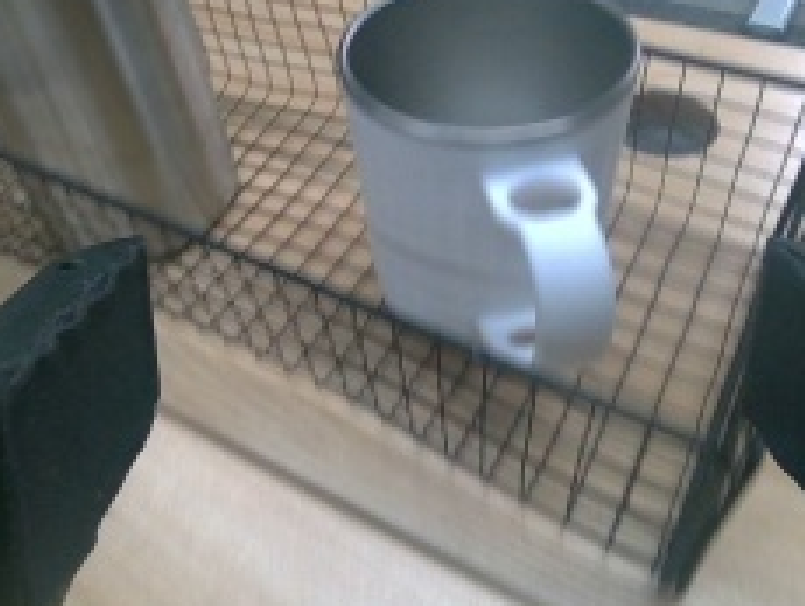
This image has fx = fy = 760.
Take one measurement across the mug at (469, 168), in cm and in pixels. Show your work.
Actual size ~ 7.5 cm
Opposite edges: (358, 168), (621, 168)
Size in the image = 621 - 358 = 263 px
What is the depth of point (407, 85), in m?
0.259
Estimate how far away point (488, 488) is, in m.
0.233
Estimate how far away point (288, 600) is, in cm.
21.6
